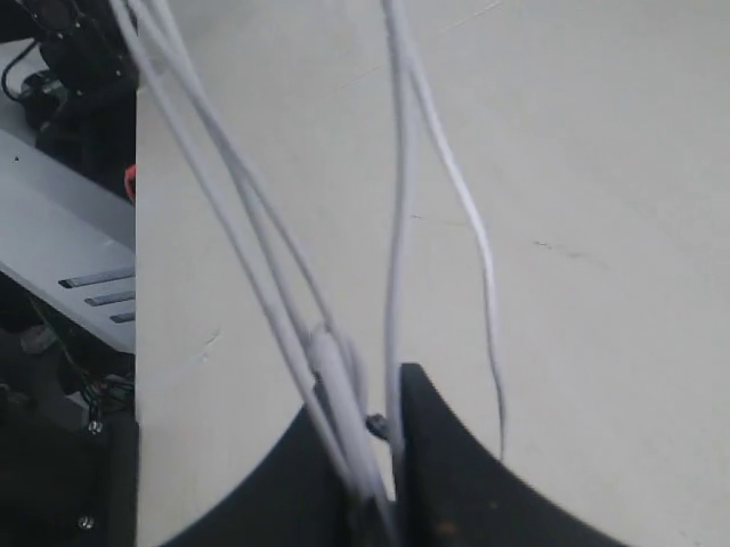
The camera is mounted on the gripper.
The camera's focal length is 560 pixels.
The range from the camera to the spot at column 525, row 516 is 0.066 m.
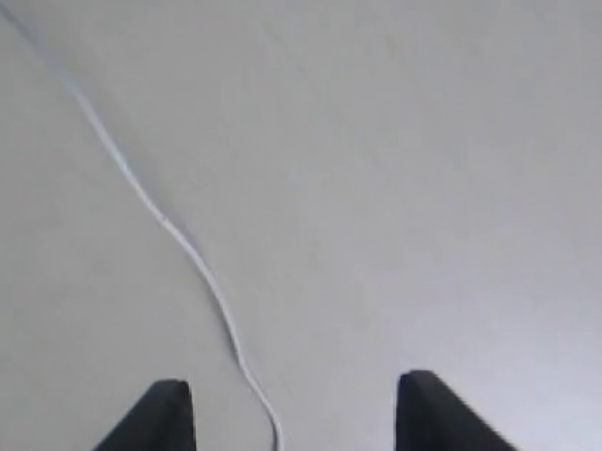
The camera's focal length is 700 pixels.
The range from the camera to the spot at column 509, row 261 is 0.205 m.
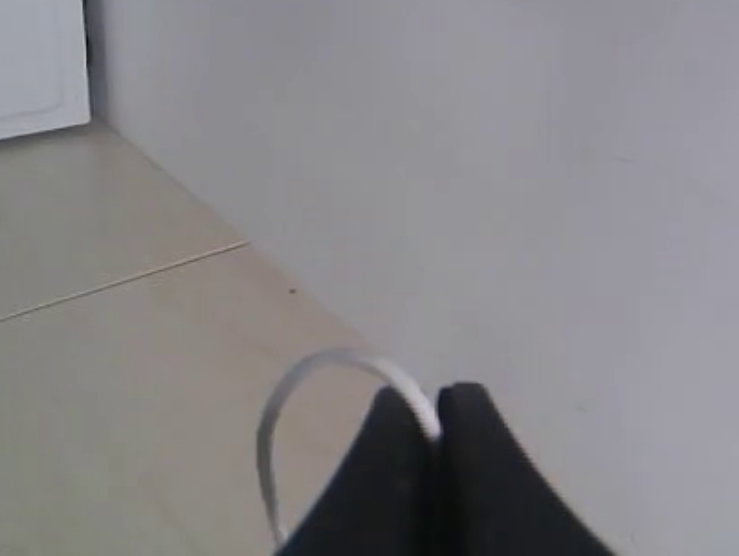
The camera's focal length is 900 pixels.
The range from the camera to the spot at column 629, row 210 is 0.672 m.
